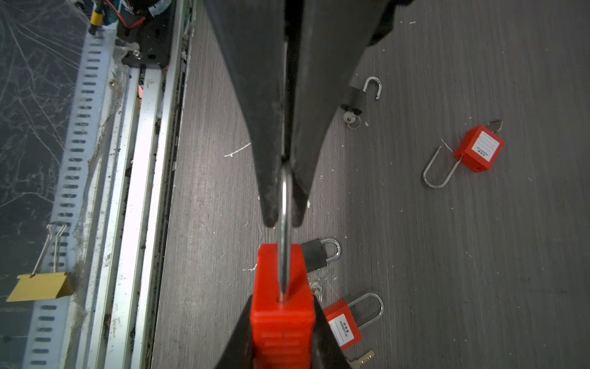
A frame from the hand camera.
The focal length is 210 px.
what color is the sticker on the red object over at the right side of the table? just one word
white
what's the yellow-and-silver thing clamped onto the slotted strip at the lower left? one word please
clip
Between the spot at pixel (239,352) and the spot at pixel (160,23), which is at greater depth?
The spot at pixel (160,23)
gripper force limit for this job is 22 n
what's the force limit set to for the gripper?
the gripper force limit is 22 n.
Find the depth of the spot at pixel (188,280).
25.5 centimetres
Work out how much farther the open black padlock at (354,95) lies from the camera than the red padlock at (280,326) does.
21.9 centimetres
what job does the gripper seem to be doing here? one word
grasping
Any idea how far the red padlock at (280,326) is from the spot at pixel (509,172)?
39.7 centimetres
